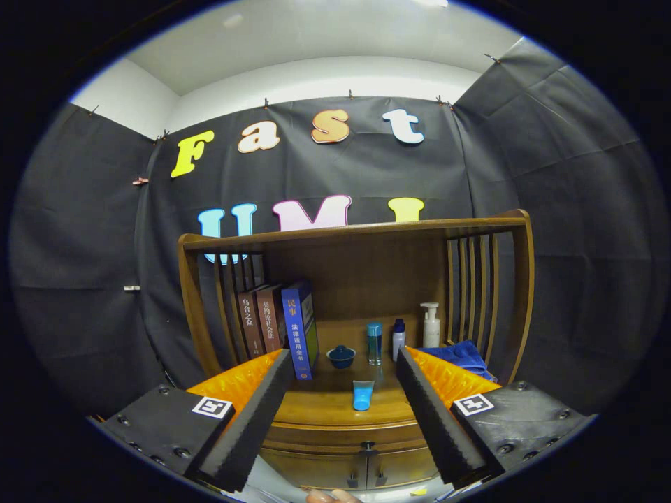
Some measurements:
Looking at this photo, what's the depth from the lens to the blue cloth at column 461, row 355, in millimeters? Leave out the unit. 390
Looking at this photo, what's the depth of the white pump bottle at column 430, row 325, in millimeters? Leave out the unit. 540
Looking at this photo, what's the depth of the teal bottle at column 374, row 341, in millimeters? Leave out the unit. 541
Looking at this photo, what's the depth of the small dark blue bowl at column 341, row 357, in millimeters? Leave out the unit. 525
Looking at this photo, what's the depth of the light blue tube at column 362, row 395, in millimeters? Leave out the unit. 372
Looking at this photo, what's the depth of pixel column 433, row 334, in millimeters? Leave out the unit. 537
